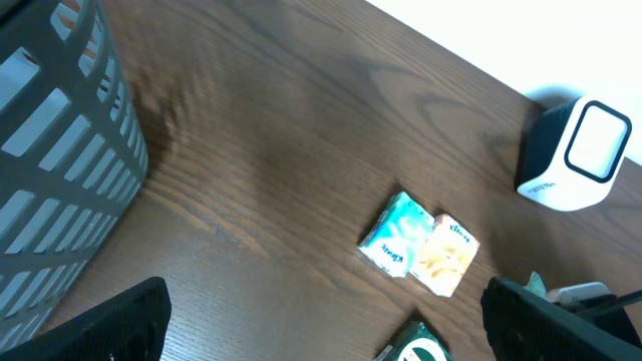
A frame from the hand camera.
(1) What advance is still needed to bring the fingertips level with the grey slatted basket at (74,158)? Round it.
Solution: Roughly 8 centimeters.
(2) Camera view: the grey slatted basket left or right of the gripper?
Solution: My answer: left.
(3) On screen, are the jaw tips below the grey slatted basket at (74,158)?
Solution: Yes.
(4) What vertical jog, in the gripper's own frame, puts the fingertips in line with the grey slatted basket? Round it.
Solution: Offset is 1 centimeter up.
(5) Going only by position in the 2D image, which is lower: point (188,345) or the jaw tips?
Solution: Point (188,345) is lower in the 2D image.
